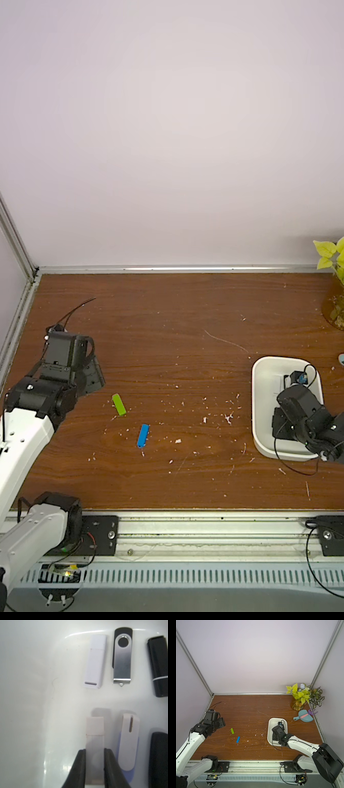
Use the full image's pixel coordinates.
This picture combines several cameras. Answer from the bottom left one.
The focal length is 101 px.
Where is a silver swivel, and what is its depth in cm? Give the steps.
Position in the image: (122, 657)
Endpoints: (120, 683), (123, 627)
Apparent span = √((123 − 120)² + (683 − 627)²) = 56 px
Actual span ≈ 5.7 cm
Depth = focal length × actual span / apparent span = 101 × 5.7 / 56 = 10.3 cm
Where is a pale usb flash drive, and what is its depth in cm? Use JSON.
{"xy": [95, 732], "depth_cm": 9.0}
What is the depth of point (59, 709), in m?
0.122
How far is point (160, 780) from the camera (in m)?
0.092
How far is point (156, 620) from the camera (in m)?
0.099
